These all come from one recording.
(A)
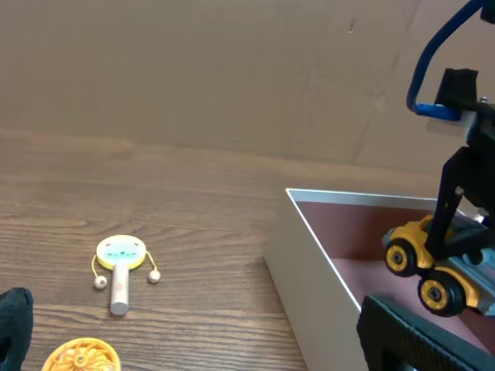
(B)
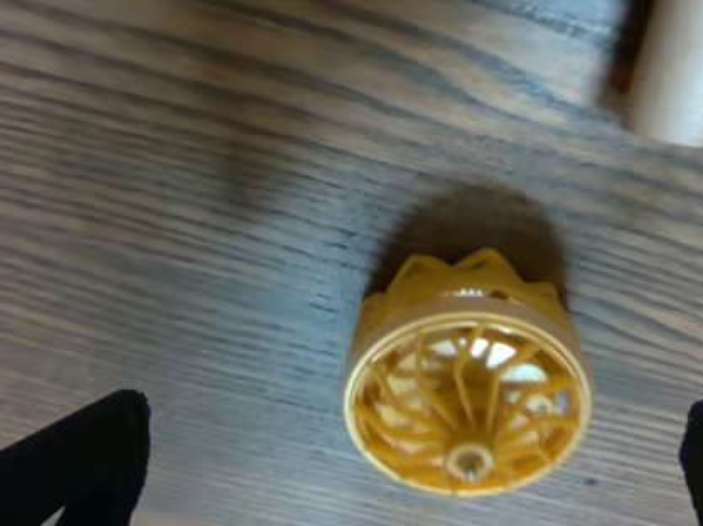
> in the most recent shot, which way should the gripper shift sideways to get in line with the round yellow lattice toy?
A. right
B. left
A
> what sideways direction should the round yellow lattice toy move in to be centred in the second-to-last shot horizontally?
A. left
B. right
B
